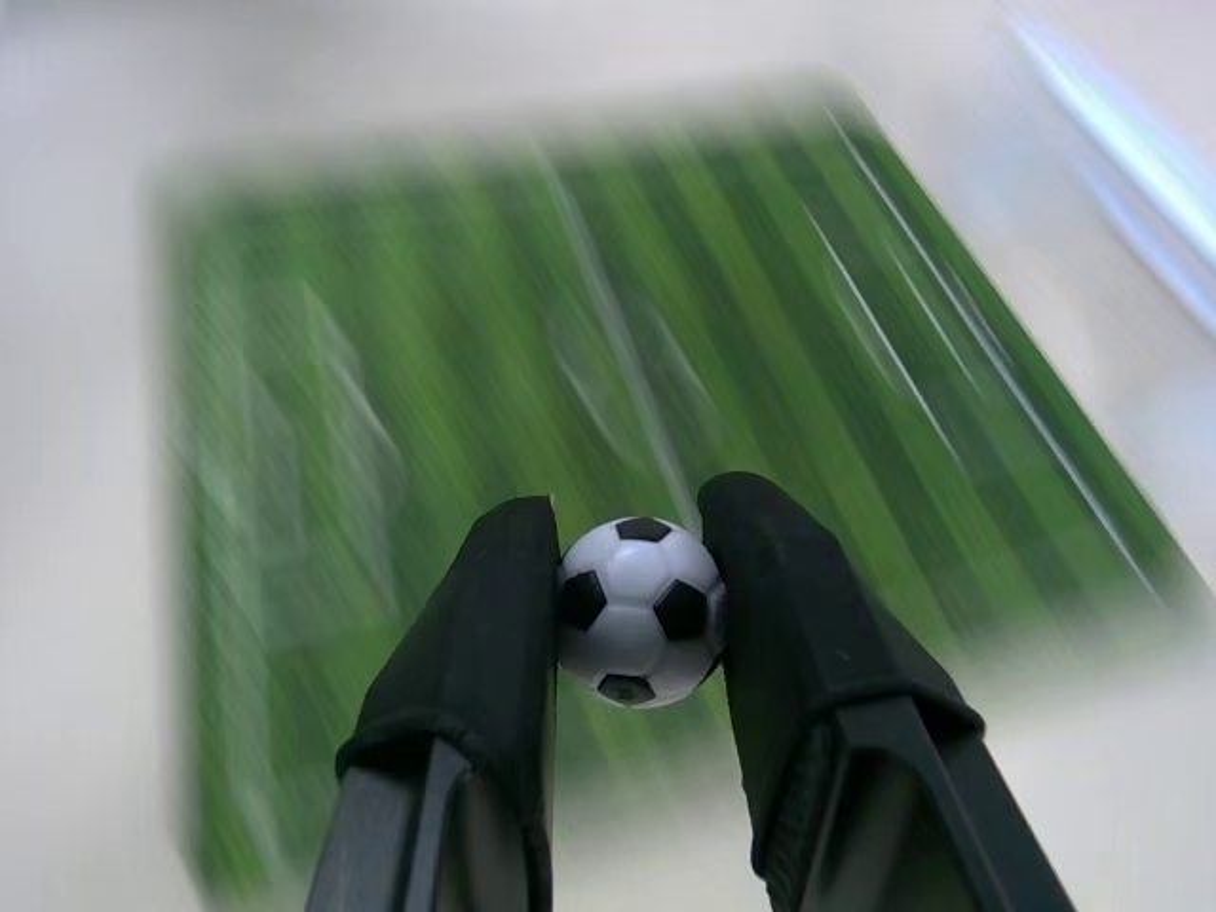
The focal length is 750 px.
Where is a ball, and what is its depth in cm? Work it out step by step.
Position in the image: (643, 597)
Opposite edges: (640, 517), (640, 707)
Apparent span = 707 - 517 = 190 px
Physical span: about 2.2 cm
Distance = focal length * physical span / apparent span = 750 * 2.2 / 190 = 8.7 cm
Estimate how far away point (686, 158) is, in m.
0.258
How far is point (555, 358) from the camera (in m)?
0.210
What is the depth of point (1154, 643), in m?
0.177
